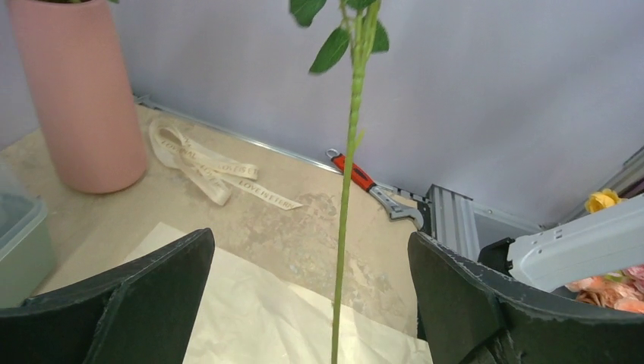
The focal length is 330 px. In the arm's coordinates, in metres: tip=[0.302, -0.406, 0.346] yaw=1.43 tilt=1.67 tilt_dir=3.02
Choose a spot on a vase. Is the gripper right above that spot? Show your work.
Vase: pixel (65, 36)
Spot straight below the gripper: below the image
Offset right in the image ~ -0.267 m
Offset up in the image ~ 0.273 m
Image right, in the arm's axes = (cos(yaw), sin(yaw)) = (cos(1.43), sin(1.43)) = (0.140, 0.990)
Image up, in the arm's axes = (-sin(yaw), cos(yaw)) = (-0.990, 0.140)
Move = offset right * image right + offset up * image up = -0.267 * (0.140, 0.990) + 0.273 * (-0.990, 0.140) = (-0.308, -0.226) m
Target = tip + move = (0.302, -0.406) + (-0.308, -0.226) = (-0.006, -0.632) m
Length of the move = sqrt((-0.308)**2 + (-0.226)**2) = 0.382 m
Lined up (within 0.02 m)? 0.382 >= 0.02, so no
